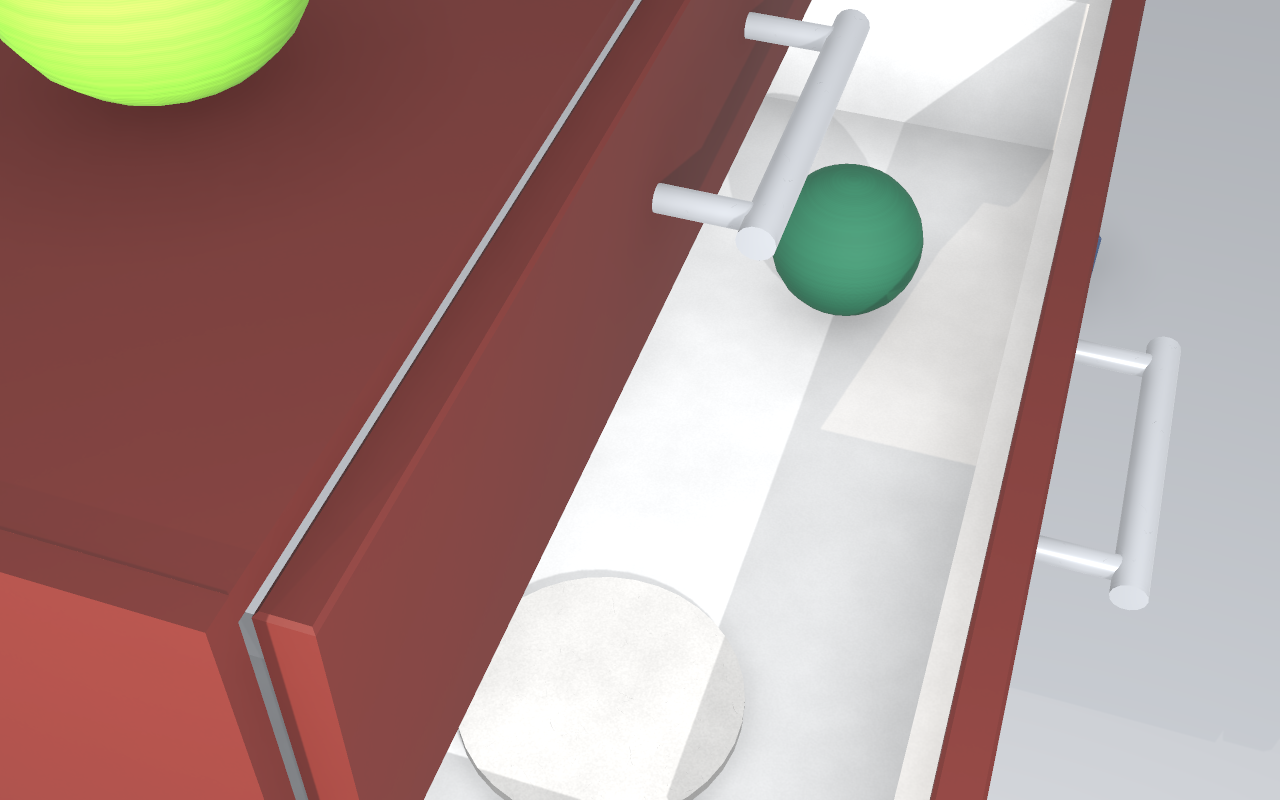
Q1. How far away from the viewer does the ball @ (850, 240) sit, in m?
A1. It's roughly 0.543 m from the lens.

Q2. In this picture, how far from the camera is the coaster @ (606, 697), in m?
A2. 0.460 m, roughly.

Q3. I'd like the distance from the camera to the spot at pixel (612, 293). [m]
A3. I'd say 0.383 m.

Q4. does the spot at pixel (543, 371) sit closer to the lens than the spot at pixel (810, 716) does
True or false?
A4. True.

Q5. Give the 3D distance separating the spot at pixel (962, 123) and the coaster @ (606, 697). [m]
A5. That's roughly 0.329 m.

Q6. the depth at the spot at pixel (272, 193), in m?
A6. I'd estimate 0.318 m.

